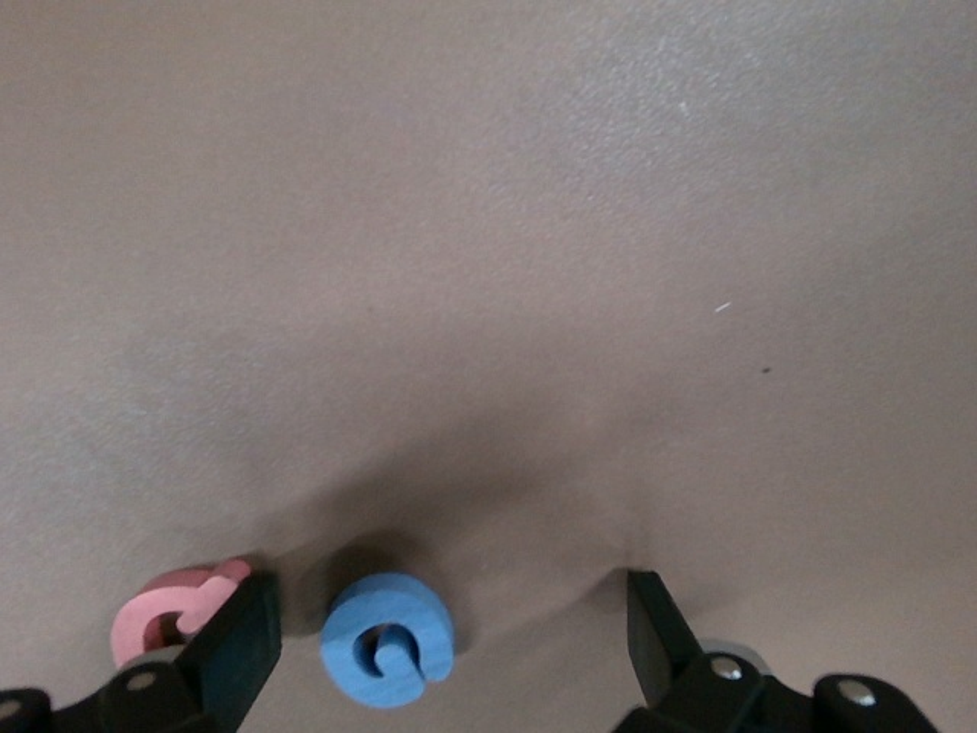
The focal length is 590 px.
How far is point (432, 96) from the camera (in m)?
0.13
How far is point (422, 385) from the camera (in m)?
0.14
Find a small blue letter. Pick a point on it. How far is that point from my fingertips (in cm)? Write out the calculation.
Where the fingertips would meet: at (453, 584), depth ≈ 16.4 cm
Small blue letter: at (385, 639), depth ≈ 14.1 cm
Forward = object depth − fingertip depth = 14.1 − 16.4 = -2.3 cm
Right of the fingertips ≈ -1.5 cm
Down from the fingertips ≈ 0.5 cm
Distance = √(forward² + right² + down²) = √((-2.3)² + (-1.5)² + 0.5²) = 2.8 cm
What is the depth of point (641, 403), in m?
0.14
